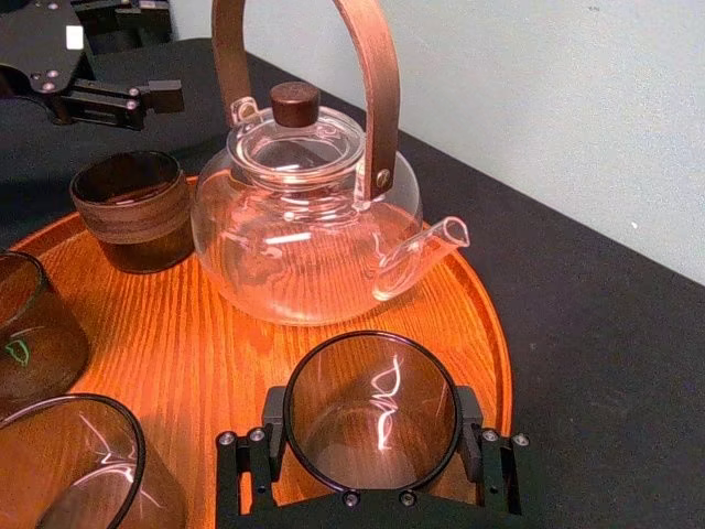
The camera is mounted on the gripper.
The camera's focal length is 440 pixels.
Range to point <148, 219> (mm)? 275 millimeters
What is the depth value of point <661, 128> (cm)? 28.6 centimeters
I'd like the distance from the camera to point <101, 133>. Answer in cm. 46.6 centimeters
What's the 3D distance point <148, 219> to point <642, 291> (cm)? 33.2 centimeters
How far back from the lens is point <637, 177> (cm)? 31.2 centimeters
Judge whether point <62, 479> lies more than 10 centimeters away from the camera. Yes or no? Yes
